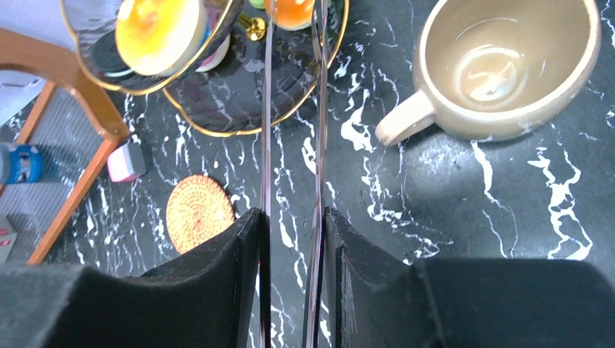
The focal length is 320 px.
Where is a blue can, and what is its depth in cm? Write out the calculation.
Pixel: (22, 163)
Opposite edges: (22, 144), (22, 183)
Size in pixels = 183 - 144 = 39 px
True size ~ 6.0 cm
Depth = focal length * true size / size in pixels = 320 * 6.0 / 39 = 49.2 cm
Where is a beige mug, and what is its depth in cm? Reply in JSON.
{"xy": [507, 51], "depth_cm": 22.9}
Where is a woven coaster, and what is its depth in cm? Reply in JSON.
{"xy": [199, 208], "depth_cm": 37.8}
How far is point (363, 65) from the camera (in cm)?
29.4
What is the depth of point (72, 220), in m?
0.50
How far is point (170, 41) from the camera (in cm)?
20.1
